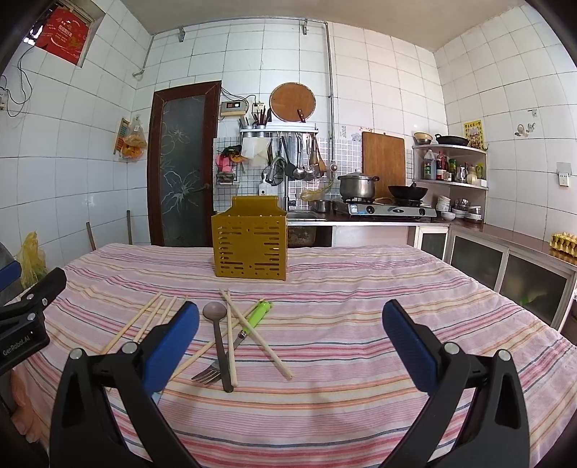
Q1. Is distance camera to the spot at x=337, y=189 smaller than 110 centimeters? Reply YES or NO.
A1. NO

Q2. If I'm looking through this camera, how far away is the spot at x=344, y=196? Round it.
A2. The z-distance from the camera to the spot at x=344, y=196 is 142 centimeters.

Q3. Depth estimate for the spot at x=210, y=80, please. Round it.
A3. The range from the camera to the spot at x=210, y=80 is 147 centimeters.

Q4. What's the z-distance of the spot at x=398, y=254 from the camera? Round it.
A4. From where the picture was taken, the spot at x=398, y=254 is about 57 centimeters away.

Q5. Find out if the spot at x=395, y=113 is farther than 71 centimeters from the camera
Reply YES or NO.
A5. YES

